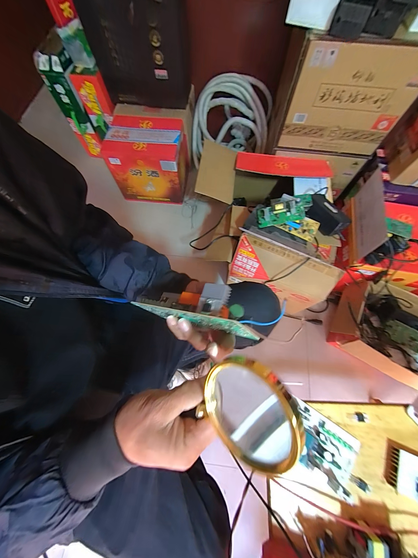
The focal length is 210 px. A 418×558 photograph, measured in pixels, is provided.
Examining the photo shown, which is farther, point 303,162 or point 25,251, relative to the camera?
point 303,162

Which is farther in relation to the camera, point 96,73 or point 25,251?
point 96,73

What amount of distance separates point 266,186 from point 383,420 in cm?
95.5

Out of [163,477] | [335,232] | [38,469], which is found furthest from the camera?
[335,232]

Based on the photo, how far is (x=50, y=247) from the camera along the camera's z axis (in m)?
0.248

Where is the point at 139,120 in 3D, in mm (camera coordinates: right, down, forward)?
(-310, -704, 913)

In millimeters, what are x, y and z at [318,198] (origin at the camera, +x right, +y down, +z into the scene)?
(367, -270, 689)

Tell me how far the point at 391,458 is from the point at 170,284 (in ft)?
1.303

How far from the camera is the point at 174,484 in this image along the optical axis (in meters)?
0.388

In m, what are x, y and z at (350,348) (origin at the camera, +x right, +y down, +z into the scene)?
(0.508, 0.250, 0.739)

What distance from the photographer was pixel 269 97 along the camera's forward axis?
100.7 cm

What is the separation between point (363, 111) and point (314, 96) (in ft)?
0.583

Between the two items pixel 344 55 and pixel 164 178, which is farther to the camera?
pixel 164 178

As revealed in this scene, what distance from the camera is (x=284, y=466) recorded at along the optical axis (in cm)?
15.4

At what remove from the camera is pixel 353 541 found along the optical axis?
0.245m

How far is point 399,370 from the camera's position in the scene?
0.661 meters

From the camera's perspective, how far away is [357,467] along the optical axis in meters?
0.282

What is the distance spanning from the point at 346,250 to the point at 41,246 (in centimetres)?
87.4

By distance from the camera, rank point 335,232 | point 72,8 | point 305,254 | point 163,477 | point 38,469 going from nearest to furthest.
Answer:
point 38,469
point 163,477
point 305,254
point 335,232
point 72,8

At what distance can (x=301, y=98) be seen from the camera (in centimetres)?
67.6

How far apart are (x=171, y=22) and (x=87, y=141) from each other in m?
0.688

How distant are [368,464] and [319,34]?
0.937m

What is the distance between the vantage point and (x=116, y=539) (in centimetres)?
33.5
